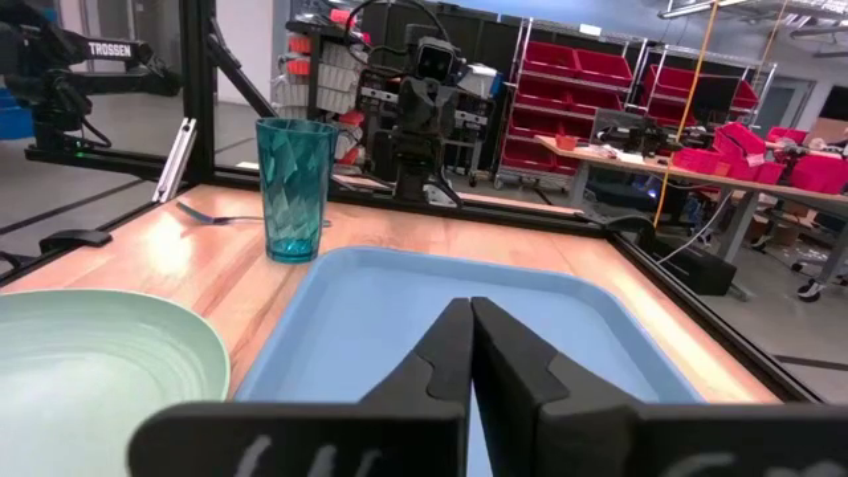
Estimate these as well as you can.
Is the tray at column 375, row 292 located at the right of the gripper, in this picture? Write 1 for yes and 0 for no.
0
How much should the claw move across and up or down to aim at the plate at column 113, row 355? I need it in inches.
9.6 left; 5.3 down
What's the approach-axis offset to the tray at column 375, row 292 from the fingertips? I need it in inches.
12.5
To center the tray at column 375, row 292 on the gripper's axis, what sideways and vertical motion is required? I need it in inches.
2.6 left; 6.3 down
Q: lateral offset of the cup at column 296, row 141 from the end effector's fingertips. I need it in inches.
5.7 left
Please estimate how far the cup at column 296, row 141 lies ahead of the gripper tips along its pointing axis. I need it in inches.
13.9
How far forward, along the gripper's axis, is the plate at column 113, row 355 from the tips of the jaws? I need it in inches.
6.7
